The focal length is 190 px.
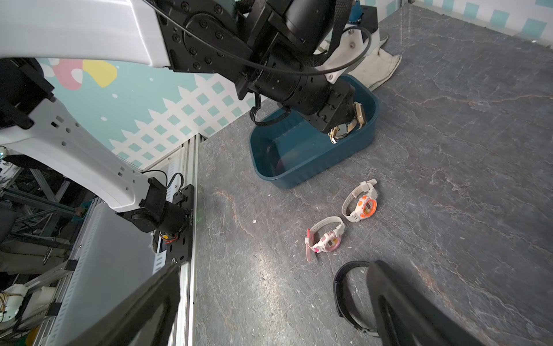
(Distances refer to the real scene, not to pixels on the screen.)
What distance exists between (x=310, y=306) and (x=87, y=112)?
0.739 m

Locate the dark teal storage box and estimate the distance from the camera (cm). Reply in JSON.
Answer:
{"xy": [314, 167], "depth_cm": 35.1}

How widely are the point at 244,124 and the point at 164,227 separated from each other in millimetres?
330

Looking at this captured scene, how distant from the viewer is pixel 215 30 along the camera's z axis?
17.7 centimetres

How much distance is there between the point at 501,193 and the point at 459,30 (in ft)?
1.113

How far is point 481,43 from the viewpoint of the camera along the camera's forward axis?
35.9 cm

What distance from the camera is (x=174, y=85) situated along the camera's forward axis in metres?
0.565

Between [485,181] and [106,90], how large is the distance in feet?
2.700

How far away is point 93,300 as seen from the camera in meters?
0.510

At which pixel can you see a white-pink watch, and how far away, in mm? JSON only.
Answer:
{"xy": [326, 239], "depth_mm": 284}

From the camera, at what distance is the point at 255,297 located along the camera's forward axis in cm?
32.2

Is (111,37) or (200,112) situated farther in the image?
(200,112)

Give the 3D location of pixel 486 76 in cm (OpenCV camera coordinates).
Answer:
(36.2, -14.3, 32.6)

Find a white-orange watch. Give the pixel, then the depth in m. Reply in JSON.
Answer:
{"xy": [360, 206], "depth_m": 0.286}

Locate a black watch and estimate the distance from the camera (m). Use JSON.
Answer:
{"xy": [347, 293], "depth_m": 0.268}

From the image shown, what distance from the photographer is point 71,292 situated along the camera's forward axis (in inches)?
22.51

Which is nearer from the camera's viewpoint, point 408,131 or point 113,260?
point 408,131

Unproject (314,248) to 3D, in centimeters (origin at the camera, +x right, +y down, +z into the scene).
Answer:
(6.5, 11.7, 29.8)

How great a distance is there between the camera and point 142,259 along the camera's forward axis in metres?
0.499

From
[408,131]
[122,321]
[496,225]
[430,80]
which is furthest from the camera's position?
[430,80]

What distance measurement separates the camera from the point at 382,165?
33.3 centimetres
